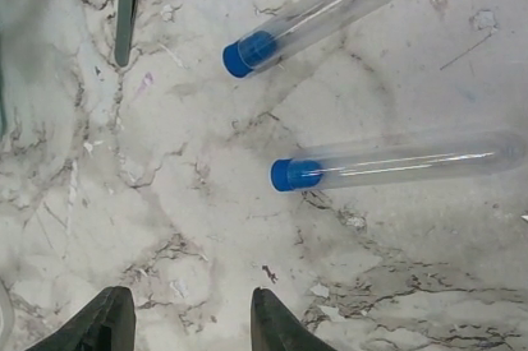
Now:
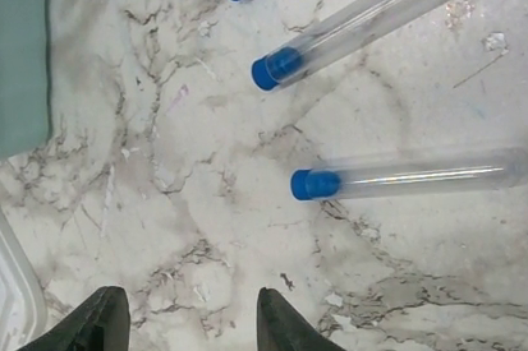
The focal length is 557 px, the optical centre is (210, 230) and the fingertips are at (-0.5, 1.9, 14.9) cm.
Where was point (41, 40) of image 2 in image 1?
out of view
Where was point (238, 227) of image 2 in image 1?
[214, 220]
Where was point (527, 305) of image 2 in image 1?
[522, 289]
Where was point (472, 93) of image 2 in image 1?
[460, 75]
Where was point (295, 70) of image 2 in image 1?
[270, 55]
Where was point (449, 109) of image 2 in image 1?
[436, 92]
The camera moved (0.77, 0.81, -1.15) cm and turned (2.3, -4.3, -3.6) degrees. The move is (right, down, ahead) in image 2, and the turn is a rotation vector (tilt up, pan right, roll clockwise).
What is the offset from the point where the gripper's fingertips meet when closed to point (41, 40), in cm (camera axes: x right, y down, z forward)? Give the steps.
Match in image 1: out of view, so can't triangulate
Depth ≈ 35.2 cm
Right of the camera = (x - centre x) × depth / focal length = (41 - 210) × 35.2 / 557 = -10.7 cm
Down from the camera = (y - centre y) × depth / focal length = (40 - 230) × 35.2 / 557 = -12.0 cm
Offset = (right, down, depth) - fingertips = (-10.7, -12.0, 35.2) - (-0.5, 1.9, 14.9) = (-10.2, -13.9, 20.3) cm
Between the fingers? no
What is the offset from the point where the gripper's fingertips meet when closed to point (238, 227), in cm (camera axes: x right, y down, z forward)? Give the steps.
Match in image 1: (214, 220)
Lens distortion: small
Corrected for the turn = (214, 220) rotated by (-2.3, 4.3, 3.6) degrees = (256, 244)
Disparity in x = 256 - 238 = 18 px
Pixels from centre = 256 - 210 = 46 px
Depth = (focal length × move right - pixels from centre × move ahead) / disparity = (557 × 0.77 - 46 × (-1.15)) / 18 = (428.89 - (-52.9)) / 18 = 481.79 / 18 = 26.8 cm
Right of the camera = (x - centre x) × depth / focal length = (238 - 210) × 26.8 / 557 = 1.3 cm
Down from the camera = (y - centre y) × depth / focal length = (227 - 230) × 26.8 / 557 = -0.1 cm
Offset = (right, down, depth) - fingertips = (1.3, -0.1, 26.8) - (-0.5, 1.9, 14.9) = (1.8, -2.0, 11.9) cm
Between the fingers? no
